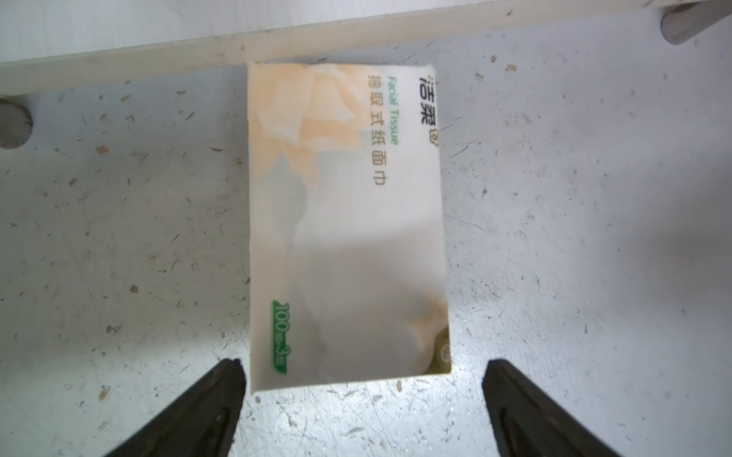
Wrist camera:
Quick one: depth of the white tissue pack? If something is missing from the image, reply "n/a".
Roughly 106 mm.

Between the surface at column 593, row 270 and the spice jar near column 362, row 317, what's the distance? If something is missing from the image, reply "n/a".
n/a

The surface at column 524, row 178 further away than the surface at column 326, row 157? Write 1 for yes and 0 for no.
1

